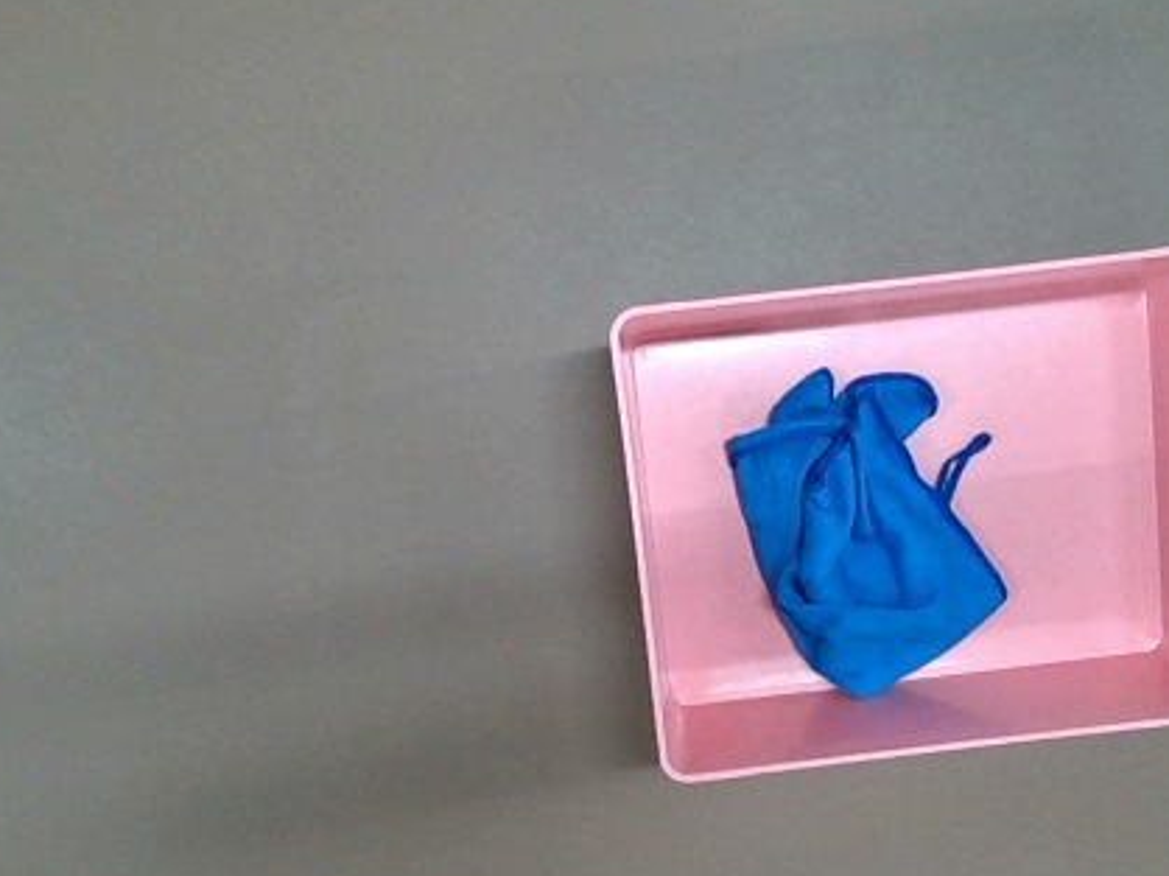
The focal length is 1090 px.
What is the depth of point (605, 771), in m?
0.660
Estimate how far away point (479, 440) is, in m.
0.628
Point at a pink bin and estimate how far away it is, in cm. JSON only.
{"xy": [1114, 368], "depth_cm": 62.4}
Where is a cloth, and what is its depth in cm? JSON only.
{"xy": [879, 577], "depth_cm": 62.1}
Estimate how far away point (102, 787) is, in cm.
65.9
